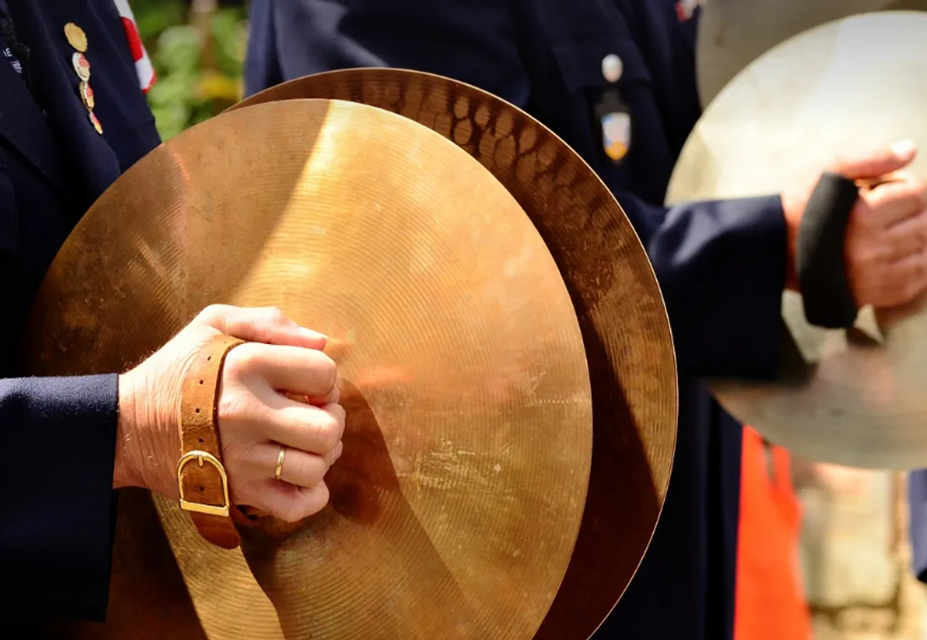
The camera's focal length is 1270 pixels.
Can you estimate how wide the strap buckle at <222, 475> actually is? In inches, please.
1.3 inches
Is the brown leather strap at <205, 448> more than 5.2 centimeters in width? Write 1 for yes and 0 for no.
0
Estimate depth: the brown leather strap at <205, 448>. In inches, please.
31.6 inches
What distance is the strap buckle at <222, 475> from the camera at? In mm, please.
806 millimeters
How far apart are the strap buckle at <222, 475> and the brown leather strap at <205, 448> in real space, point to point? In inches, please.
0.8 inches
